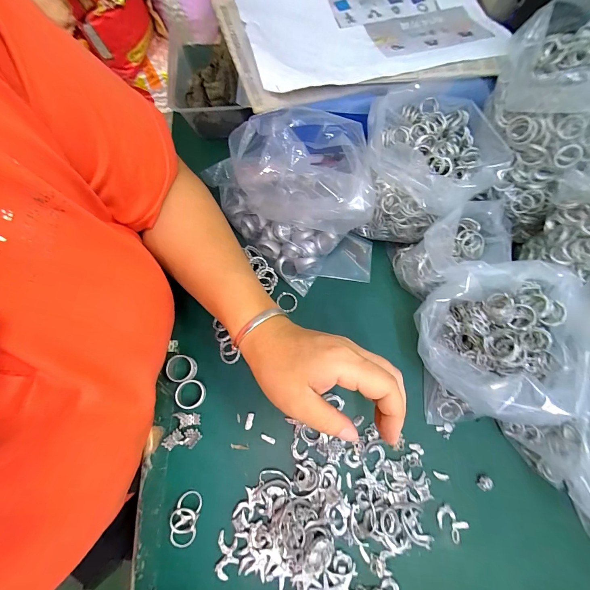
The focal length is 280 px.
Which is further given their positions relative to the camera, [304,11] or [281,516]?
[304,11]

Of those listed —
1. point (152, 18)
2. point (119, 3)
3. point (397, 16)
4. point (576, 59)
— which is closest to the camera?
point (576, 59)

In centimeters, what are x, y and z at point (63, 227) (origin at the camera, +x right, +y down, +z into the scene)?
(-12.8, -3.7, 15.6)

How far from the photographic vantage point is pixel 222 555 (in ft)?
0.84

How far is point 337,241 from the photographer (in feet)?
1.12

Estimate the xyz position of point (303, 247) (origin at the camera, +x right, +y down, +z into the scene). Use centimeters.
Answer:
(1.0, -5.4, 32.5)

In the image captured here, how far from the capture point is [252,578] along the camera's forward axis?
0.25 m

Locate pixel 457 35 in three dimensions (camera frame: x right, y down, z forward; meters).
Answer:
(0.195, -0.311, 0.339)

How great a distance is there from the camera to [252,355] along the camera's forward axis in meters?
0.21

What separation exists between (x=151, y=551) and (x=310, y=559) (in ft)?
0.47

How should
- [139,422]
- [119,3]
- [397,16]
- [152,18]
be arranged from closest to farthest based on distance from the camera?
[139,422], [397,16], [119,3], [152,18]

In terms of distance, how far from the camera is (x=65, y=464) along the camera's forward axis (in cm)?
17.1

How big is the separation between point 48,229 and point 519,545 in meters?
0.46

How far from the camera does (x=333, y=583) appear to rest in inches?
9.98

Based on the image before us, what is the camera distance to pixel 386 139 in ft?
0.91

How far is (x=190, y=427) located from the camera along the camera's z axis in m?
0.29

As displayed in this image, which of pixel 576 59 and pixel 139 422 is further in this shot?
pixel 576 59

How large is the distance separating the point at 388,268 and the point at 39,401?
334 mm

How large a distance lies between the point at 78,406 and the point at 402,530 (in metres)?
0.29

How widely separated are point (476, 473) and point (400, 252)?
24.4cm

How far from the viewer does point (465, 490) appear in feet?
0.92

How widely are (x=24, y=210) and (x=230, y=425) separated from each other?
246 millimetres

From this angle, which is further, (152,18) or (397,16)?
(152,18)
